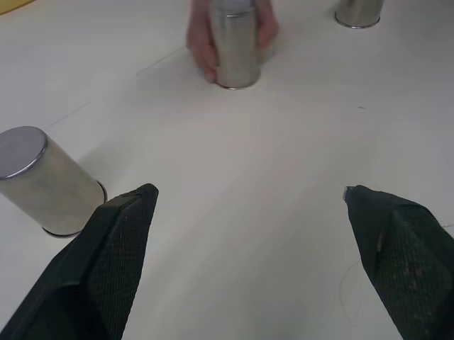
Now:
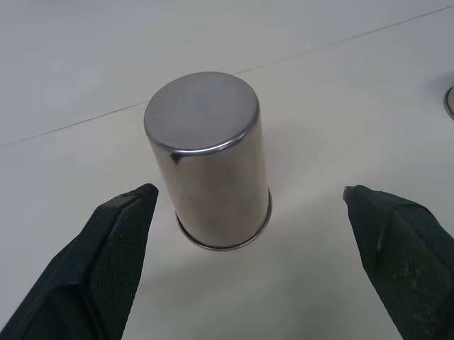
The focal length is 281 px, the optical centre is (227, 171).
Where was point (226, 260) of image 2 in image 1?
hidden
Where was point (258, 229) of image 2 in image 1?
hidden
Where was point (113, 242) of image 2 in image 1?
on the gripper
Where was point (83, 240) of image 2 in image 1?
on the gripper
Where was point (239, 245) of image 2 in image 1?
hidden
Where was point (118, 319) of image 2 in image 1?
on the gripper
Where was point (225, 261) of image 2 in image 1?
hidden
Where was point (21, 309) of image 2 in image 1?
on the gripper
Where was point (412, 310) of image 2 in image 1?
on the gripper
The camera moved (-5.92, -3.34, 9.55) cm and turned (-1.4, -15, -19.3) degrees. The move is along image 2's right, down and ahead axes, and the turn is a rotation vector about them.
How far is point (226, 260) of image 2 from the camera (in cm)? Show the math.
Match in image 1: hidden, so can't triangulate
Depth ≈ 15.1 cm
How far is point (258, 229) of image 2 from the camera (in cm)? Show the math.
Match in image 1: hidden, so can't triangulate
Depth ≈ 16.0 cm
